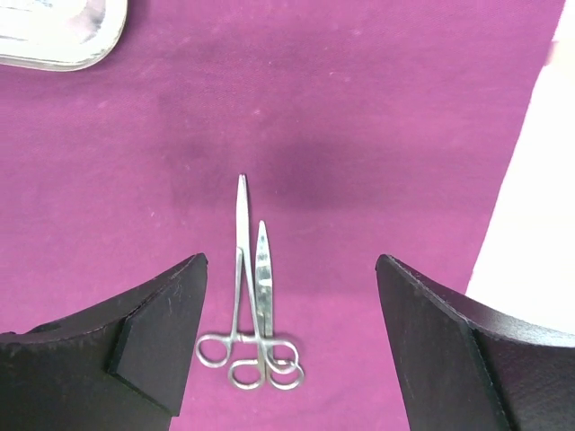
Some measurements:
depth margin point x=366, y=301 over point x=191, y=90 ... 2.2 inches
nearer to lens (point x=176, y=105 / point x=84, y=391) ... point x=84, y=391
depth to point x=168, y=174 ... 7.4 inches
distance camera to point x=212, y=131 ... 7.0 inches
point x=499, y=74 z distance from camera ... 6.7 inches
